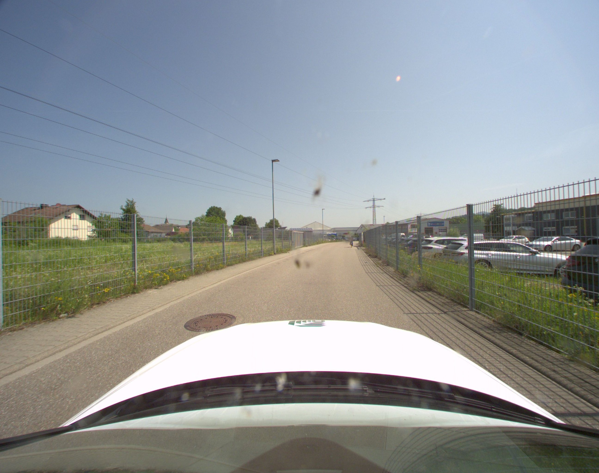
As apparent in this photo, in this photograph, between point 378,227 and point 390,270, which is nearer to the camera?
point 390,270

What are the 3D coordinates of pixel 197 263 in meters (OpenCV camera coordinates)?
(-4.23, 1.12, 8.95)

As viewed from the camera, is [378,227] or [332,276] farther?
[378,227]

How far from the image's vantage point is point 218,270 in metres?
9.69

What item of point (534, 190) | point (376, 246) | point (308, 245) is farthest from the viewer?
point (308, 245)

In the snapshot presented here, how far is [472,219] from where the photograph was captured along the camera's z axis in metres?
4.37

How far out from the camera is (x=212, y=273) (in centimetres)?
893

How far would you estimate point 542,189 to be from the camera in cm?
296

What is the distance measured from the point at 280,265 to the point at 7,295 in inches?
346

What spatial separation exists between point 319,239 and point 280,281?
36.7 m

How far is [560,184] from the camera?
2.69 meters

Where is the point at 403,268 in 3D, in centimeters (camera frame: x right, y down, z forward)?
(381, 126, 856)

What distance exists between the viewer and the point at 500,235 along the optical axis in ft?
12.0

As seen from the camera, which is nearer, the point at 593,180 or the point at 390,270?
the point at 593,180

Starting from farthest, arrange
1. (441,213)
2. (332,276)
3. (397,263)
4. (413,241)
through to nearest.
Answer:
(397,263)
(332,276)
(413,241)
(441,213)

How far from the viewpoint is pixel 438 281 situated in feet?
19.1

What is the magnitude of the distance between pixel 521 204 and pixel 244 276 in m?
7.79

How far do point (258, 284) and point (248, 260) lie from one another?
256 inches

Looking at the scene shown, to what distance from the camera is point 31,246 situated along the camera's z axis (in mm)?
29056

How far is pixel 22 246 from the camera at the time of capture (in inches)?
1249

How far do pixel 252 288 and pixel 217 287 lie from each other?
1.08m

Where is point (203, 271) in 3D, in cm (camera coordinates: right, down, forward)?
(-405, 145, 904)

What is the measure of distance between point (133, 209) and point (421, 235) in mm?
61404
